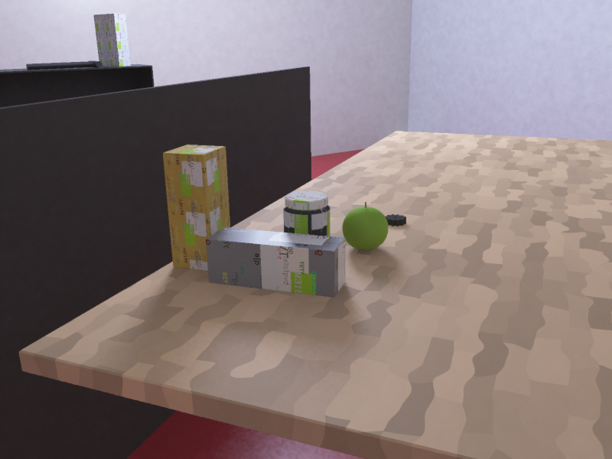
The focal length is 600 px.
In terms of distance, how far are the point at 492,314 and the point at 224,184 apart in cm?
45.8

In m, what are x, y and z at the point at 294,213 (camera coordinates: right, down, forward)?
(-0.017, -0.025, 0.917)

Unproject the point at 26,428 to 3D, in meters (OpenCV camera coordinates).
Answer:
(-0.568, 0.403, 1.215)

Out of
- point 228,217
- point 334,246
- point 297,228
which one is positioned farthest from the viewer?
point 228,217

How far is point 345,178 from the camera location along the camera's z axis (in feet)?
5.112

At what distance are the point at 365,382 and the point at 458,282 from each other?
12.32 inches

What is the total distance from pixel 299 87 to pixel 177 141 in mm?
837

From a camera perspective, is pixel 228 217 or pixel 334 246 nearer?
pixel 334 246

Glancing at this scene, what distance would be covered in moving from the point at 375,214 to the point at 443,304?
235 millimetres

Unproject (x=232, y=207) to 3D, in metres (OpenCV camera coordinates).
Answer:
(-0.236, -0.070, 1.911)

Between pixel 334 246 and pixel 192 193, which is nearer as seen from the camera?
pixel 334 246

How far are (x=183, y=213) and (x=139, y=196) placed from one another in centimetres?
57.9

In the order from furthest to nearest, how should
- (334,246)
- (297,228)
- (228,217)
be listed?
(228,217) → (297,228) → (334,246)

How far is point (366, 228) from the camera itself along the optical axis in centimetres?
99.8

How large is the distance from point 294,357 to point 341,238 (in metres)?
0.241

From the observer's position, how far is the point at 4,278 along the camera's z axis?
1.126 meters

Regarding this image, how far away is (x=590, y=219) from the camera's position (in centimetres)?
118.2

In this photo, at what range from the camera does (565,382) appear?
2.087ft

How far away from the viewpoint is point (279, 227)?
116.9 centimetres

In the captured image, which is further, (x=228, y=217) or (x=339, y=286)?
(x=228, y=217)

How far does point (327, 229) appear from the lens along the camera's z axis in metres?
0.936

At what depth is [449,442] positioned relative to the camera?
54.7 cm

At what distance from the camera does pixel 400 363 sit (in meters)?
0.679
